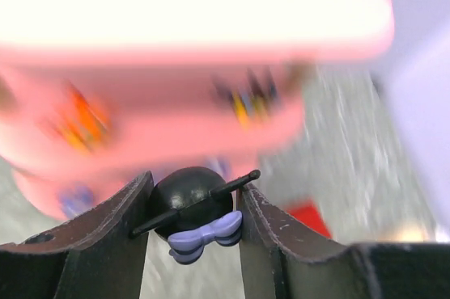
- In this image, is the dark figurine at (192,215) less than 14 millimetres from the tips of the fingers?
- no
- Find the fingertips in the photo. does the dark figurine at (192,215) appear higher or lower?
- lower
